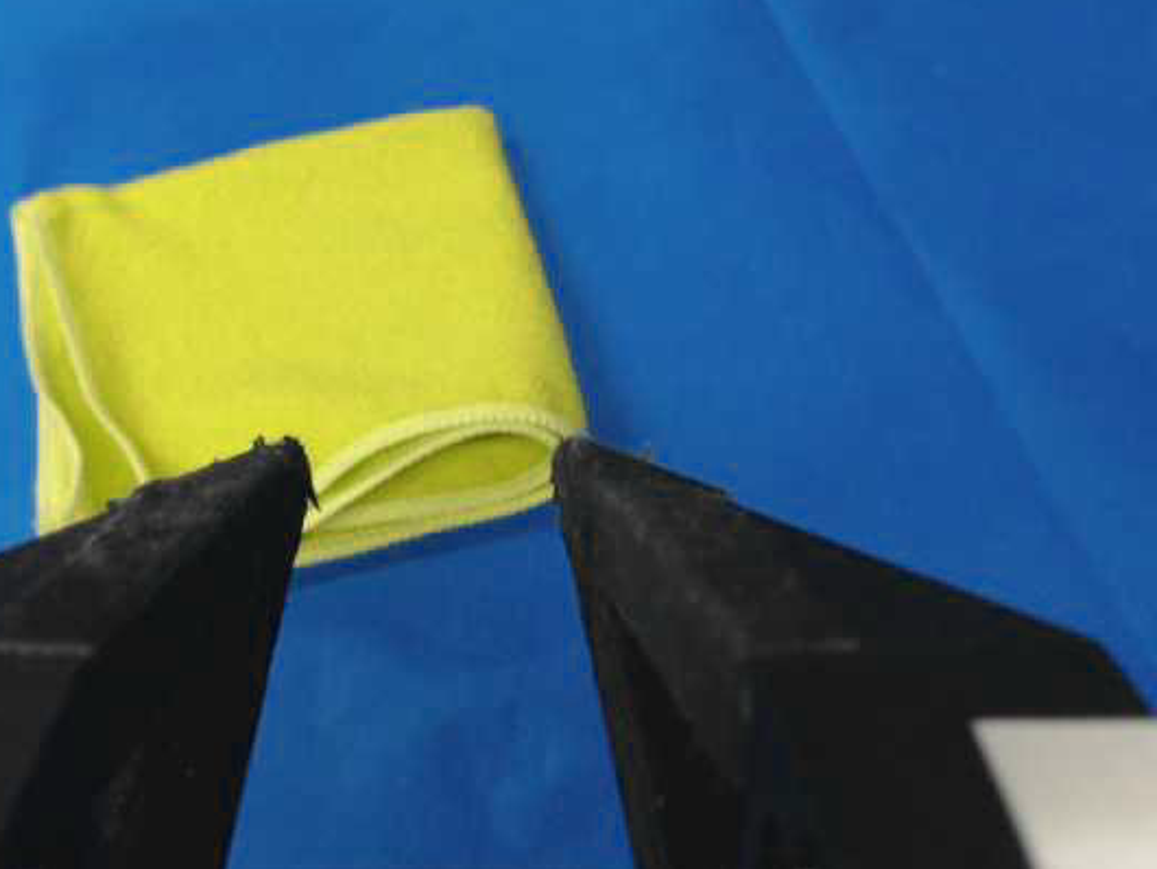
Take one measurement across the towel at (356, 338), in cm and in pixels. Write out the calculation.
Physical span ≈ 14.4 cm
Edges: (38, 407), (551, 297)
Span in pixels = √((551 - 38)² + (407 - 297)²) = 525 px
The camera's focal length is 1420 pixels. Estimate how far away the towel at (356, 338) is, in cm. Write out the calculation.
Depth = focal length × physical span / span in pixels = 1420 × 14.4 / 525 = 38.9 cm
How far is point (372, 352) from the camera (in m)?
0.392
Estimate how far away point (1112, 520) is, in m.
0.359
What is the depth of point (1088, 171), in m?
0.441
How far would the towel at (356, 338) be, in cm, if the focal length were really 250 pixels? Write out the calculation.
Depth = focal length × physical span / span in pixels = 250 × 14.4 / 525 = 6.9 cm
